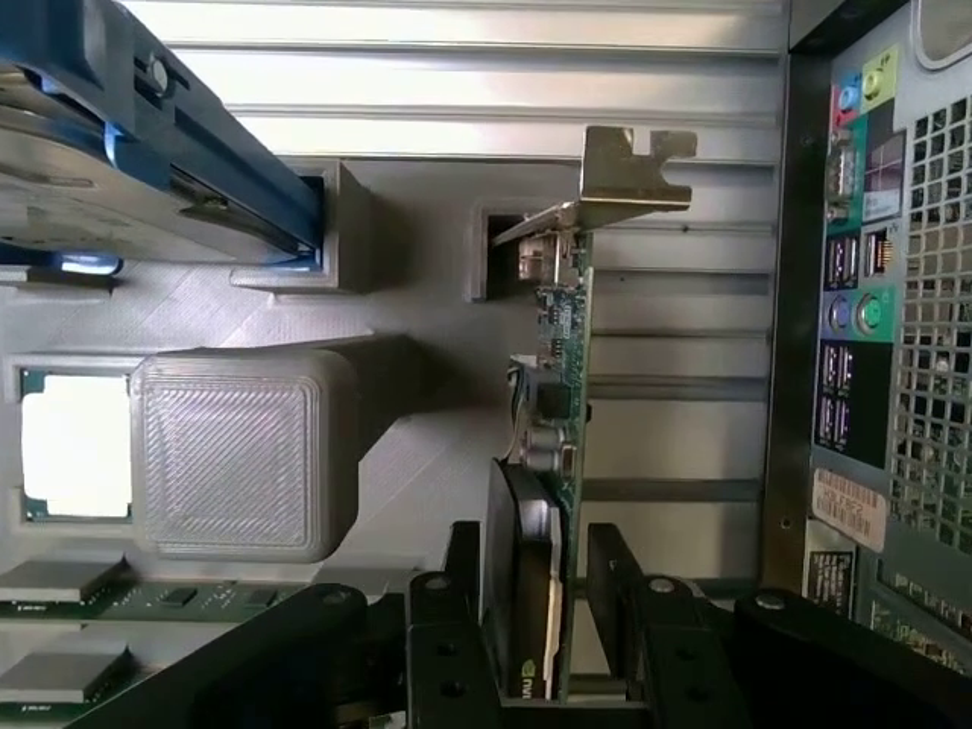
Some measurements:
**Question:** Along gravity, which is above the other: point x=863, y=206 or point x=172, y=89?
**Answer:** It's point x=172, y=89.

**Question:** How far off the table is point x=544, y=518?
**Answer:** Its height is 0.082 m.

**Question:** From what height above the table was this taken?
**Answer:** The camera is at 0.222 m.

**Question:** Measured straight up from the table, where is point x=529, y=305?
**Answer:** It's 0.000 m up.

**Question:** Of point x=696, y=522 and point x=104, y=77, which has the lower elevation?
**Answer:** Point x=696, y=522 is lower.

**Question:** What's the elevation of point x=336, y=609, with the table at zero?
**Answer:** Its height is 0.127 m.

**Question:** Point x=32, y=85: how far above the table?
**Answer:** Its height is 0.149 m.

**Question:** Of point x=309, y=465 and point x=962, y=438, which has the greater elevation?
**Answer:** It's point x=309, y=465.

